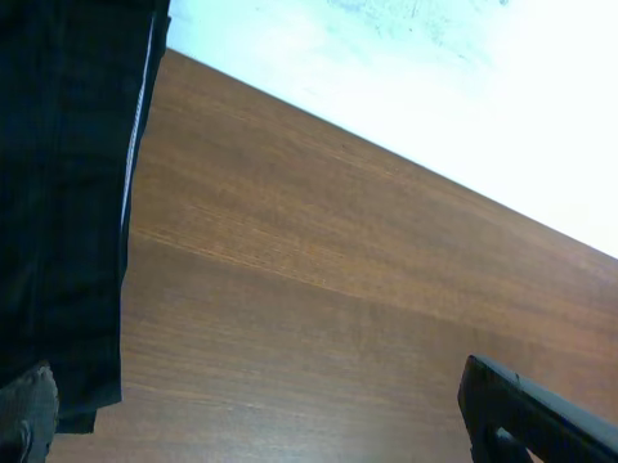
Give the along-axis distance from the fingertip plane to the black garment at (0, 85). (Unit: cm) approximately 18.3 centimetres
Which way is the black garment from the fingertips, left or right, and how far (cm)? 15.2 centimetres left
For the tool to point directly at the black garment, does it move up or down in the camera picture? up
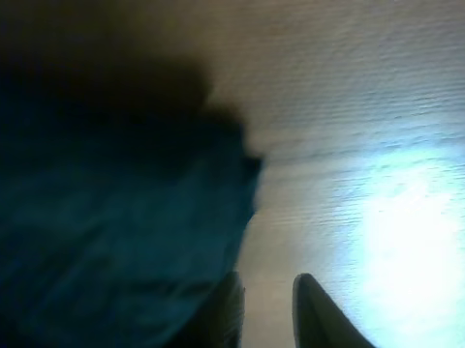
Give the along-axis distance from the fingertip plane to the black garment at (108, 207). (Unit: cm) approximately 6.8 centimetres
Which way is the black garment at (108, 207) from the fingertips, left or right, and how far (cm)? 8.3 centimetres left
